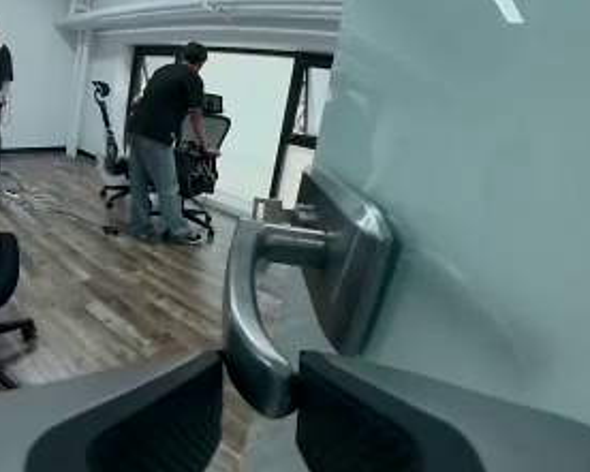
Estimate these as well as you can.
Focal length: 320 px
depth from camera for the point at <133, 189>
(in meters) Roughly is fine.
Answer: 2.16 meters
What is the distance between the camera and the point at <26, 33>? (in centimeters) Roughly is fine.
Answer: 270 centimeters
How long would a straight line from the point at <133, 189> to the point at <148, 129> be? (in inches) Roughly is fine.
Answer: 19 inches
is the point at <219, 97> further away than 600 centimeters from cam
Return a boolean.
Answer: False
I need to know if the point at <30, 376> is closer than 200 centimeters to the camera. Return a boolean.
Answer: True
